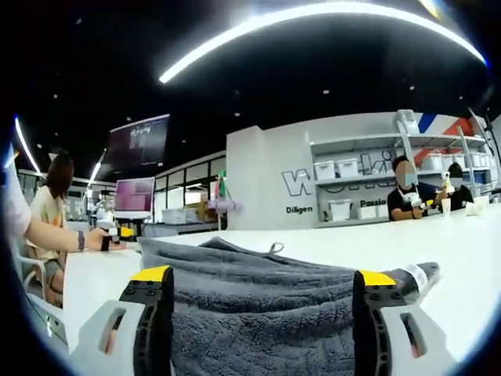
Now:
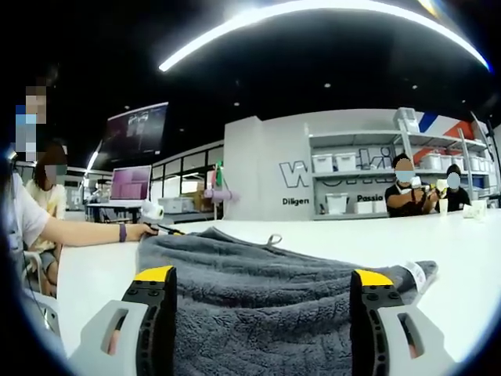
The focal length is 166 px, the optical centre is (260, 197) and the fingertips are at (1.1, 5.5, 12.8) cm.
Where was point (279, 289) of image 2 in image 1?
[282, 296]
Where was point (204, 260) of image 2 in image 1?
[209, 270]
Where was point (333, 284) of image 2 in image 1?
[334, 290]
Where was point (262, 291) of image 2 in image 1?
[265, 298]
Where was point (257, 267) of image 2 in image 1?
[261, 275]
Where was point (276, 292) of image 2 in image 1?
[279, 299]
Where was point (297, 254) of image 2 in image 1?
[299, 262]
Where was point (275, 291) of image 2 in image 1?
[278, 298]
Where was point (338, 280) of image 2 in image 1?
[340, 285]
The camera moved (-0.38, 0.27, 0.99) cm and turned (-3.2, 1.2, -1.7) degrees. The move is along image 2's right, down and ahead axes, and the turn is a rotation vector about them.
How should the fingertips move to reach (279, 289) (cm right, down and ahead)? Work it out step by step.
Same point in image 1: (282, 296)
Lens distortion: too large to triangulate
Estimated depth ≈ 16.7 cm
Right of the camera ≈ 2.2 cm
Down from the camera ≈ 10.5 cm
From the fingertips = (right, down, depth) − fingertips = (2.2, 10.5, 16.7) − (1.1, 5.5, 12.8) = (1.1, 5.0, 3.9) cm
Between the fingers? no
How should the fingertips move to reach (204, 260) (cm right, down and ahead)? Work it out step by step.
Same point in image 1: (209, 270)
Lens distortion: small
Without the rotation = (209, 270) rotated by (3.2, -1.2, 1.7) degrees = (204, 258)
Shift in y = 258 − 260 = -2 px, too small to triangulate
Estimated depth ≈ 28.1 cm
Right of the camera ≈ -10.4 cm
Down from the camera ≈ 11.8 cm
From the fingertips = (right, down, depth) − fingertips = (-10.4, 11.8, 28.1) − (1.1, 5.5, 12.8) = (-11.5, 6.3, 15.3) cm
Between the fingers? no
